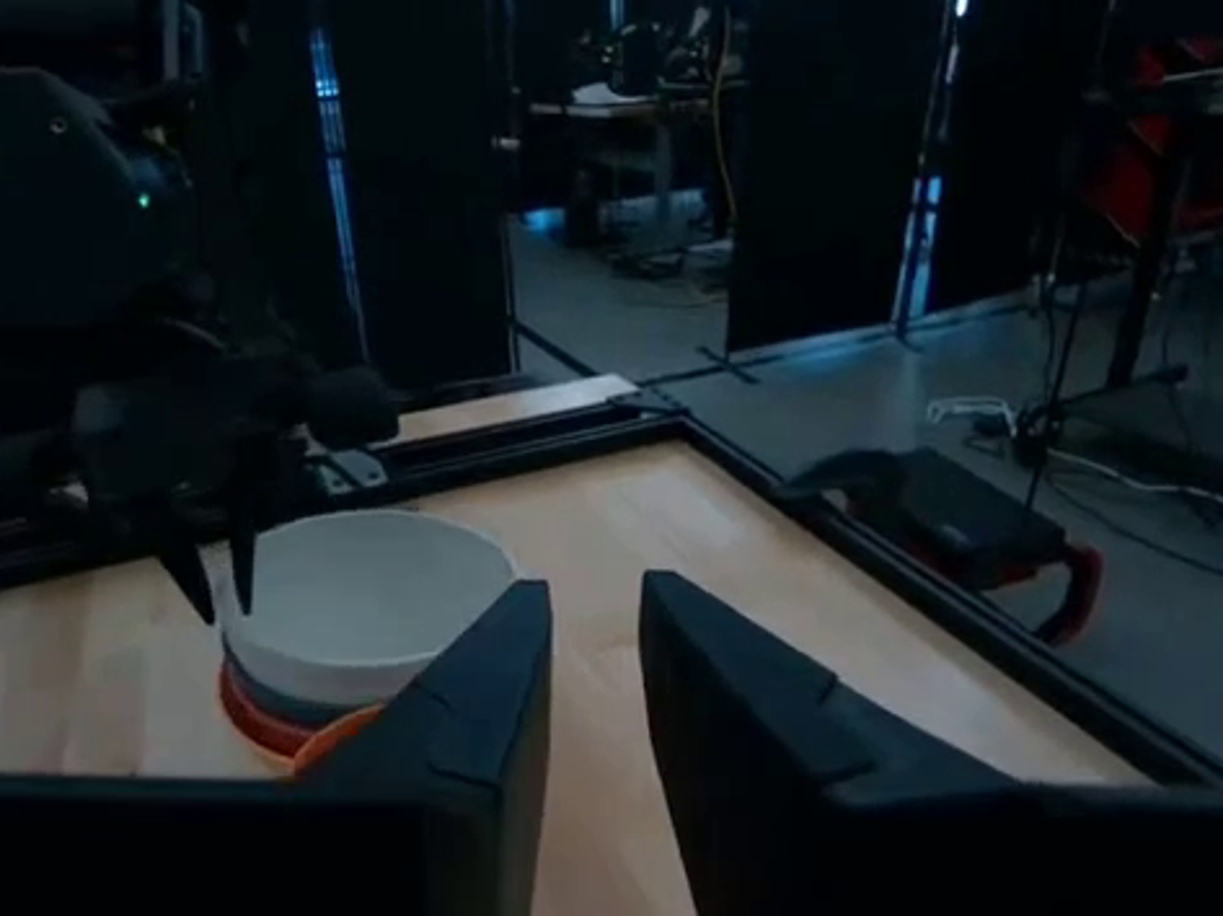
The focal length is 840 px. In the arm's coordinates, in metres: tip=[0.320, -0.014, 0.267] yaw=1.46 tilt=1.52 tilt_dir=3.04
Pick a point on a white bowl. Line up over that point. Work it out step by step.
White bowl: pixel (378, 580)
Going straight down, the gripper lands: below the picture
Error right in the picture ≈ -0.098 m
Error up in the picture ≈ 0.305 m
Picture right, in the arm's axes = (cos(yaw), sin(yaw)) = (cos(1.46), sin(1.46)) = (0.111, 0.994)
Picture up, in the arm's axes = (-sin(yaw), cos(yaw)) = (-0.994, 0.111)
Move = error right × picture right + error up × picture up = -0.098 × (0.111, 0.994) + 0.305 × (-0.994, 0.111) = (-0.314, -0.064) m
Goal = tip + move = (0.320, -0.014) + (-0.314, -0.064) = (0.006, -0.078) m
Length of the move = √((-0.314)² + (-0.064)²) = 0.320 m
Lined up already (within 0.02 m)? 0.320 ≥ 0.02, so no
